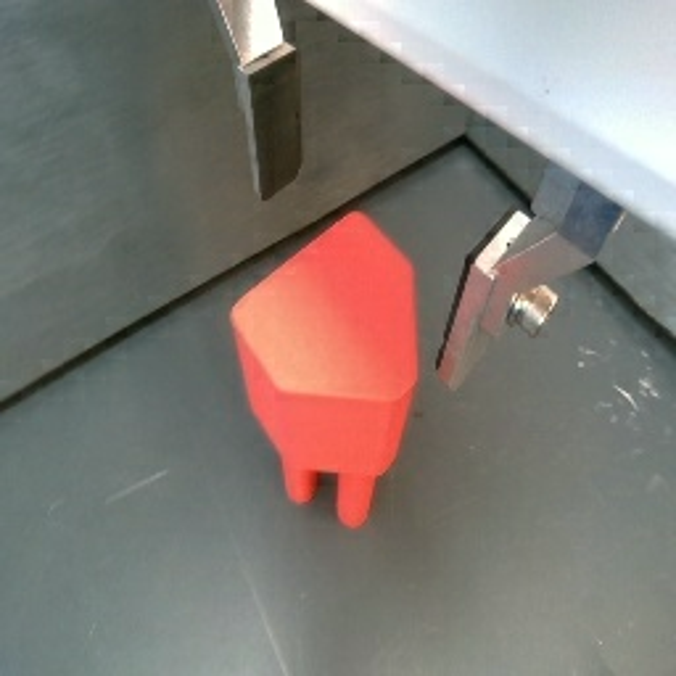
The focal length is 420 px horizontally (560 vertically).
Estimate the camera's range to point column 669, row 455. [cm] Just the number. 21.4
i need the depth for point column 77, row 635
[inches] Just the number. 6.8
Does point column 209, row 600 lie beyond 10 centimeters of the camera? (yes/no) yes
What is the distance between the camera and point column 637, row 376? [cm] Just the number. 23.5
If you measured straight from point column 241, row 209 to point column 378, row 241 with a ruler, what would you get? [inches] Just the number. 5.6
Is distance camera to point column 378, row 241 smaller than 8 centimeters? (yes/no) no
